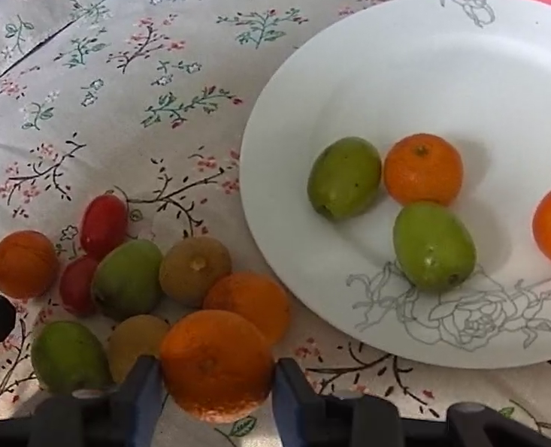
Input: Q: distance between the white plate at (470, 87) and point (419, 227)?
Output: The straight-line distance between the white plate at (470, 87) and point (419, 227) is 9.9 centimetres.
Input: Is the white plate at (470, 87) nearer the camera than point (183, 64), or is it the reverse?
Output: Depth-wise, of the white plate at (470, 87) and point (183, 64), the nearer is the white plate at (470, 87).
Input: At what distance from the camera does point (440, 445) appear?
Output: Along the camera's viewing axis, point (440, 445) is 8.7 centimetres out.
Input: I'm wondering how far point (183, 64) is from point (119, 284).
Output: Point (119, 284) and point (183, 64) are 16.6 centimetres apart.
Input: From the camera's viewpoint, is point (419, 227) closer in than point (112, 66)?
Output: Yes.
